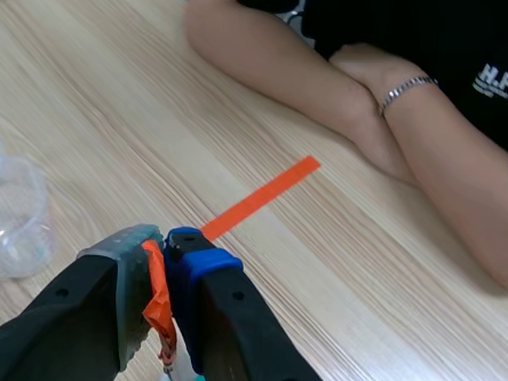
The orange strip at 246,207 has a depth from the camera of 48 cm.
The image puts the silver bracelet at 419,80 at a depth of 46 cm.
